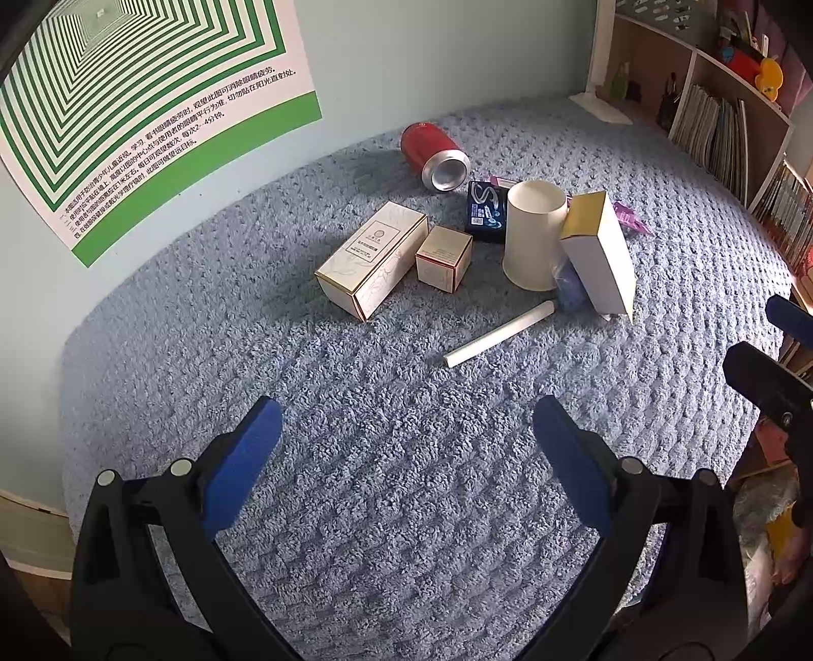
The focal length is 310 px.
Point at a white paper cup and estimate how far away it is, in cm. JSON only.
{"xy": [537, 205], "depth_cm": 23.4}
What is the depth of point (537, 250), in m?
0.253
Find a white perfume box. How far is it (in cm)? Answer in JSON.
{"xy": [371, 262], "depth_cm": 26.9}
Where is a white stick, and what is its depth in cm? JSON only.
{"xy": [492, 338], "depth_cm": 26.6}
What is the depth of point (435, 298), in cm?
30.1
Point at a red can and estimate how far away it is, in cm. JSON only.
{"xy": [433, 154], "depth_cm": 33.2}
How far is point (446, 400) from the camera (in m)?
0.251
